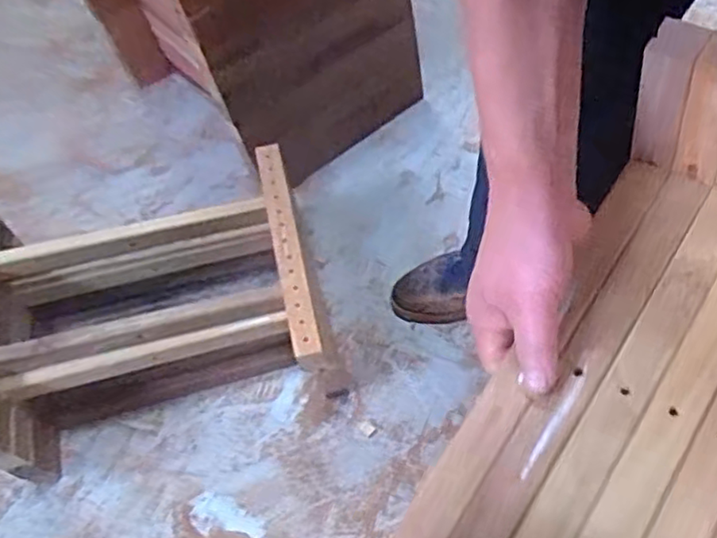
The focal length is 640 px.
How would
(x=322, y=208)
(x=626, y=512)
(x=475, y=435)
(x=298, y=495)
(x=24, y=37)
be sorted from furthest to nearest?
(x=24, y=37) → (x=322, y=208) → (x=298, y=495) → (x=475, y=435) → (x=626, y=512)

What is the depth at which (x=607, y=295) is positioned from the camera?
0.38m

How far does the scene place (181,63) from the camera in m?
1.18

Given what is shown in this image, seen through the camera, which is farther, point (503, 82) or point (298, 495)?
point (298, 495)

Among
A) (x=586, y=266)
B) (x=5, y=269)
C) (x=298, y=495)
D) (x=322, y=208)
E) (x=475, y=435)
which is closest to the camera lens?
(x=475, y=435)

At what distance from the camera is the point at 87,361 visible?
78.5cm

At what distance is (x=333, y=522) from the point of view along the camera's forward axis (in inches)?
29.01

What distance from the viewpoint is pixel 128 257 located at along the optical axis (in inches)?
36.19

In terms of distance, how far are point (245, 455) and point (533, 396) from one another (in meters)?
0.54

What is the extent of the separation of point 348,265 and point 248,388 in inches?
8.97

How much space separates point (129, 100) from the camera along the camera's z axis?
3.978 ft

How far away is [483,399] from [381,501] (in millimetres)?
436

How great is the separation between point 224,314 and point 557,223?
499 millimetres

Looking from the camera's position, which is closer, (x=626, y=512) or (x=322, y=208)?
(x=626, y=512)

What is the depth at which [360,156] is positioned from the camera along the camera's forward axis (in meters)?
1.08

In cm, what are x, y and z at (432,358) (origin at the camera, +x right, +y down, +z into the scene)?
(10.1, 12.2, 85.0)

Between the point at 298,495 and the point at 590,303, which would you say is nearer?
the point at 590,303

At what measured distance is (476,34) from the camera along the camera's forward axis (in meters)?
0.37

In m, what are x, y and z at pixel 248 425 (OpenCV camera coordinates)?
(-0.135, 0.203, 0.836)

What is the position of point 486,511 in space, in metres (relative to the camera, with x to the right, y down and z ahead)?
(0.069, 0.132, 0.327)

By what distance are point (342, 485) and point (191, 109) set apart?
714 mm

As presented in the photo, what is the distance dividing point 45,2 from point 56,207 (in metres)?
0.48

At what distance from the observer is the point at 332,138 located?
1.04 meters
